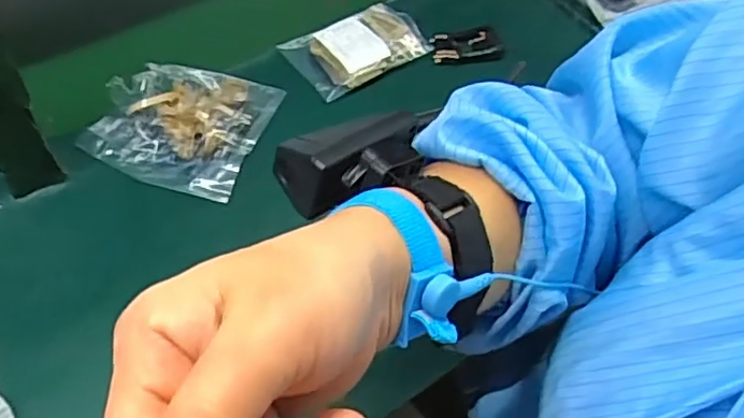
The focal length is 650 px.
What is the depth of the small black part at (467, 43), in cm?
66.2
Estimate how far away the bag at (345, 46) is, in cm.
64.7
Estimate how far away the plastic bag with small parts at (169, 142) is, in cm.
57.5
